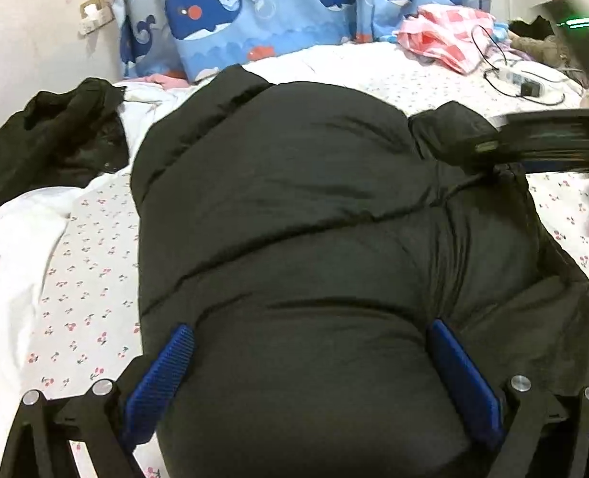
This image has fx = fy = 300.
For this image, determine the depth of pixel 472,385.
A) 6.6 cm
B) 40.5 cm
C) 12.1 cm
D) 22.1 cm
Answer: A) 6.6 cm
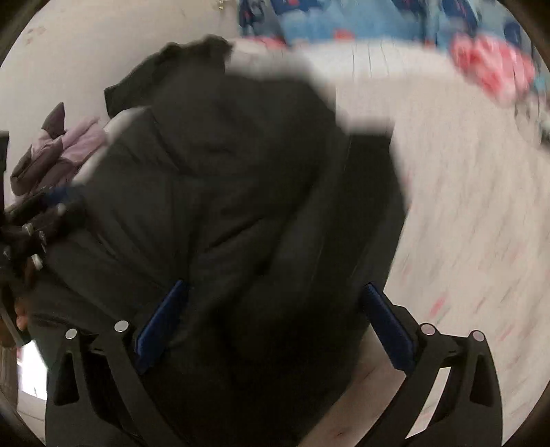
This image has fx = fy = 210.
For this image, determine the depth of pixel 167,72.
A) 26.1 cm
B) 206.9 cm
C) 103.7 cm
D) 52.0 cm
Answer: D) 52.0 cm
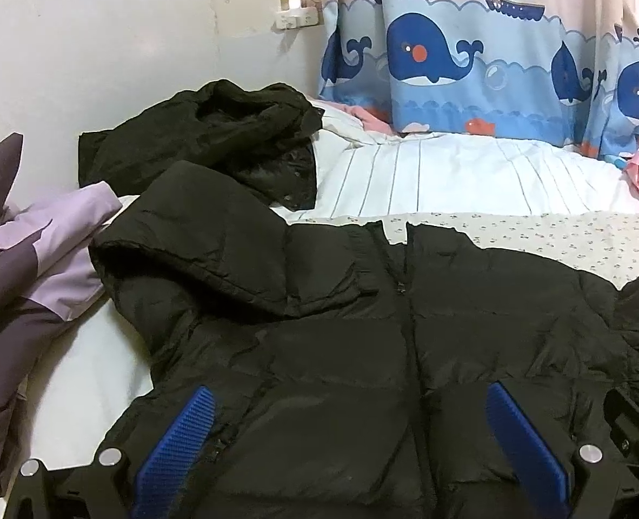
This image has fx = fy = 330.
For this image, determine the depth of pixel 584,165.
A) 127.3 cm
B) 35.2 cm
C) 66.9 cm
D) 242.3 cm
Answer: C) 66.9 cm
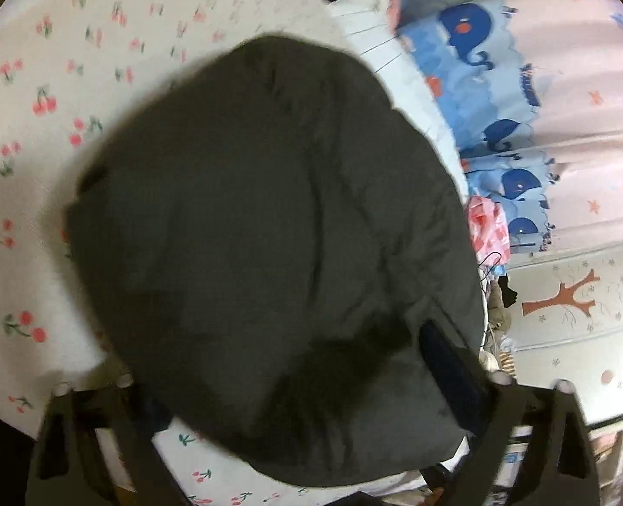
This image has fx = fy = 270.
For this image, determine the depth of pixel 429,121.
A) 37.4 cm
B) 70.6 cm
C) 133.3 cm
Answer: B) 70.6 cm
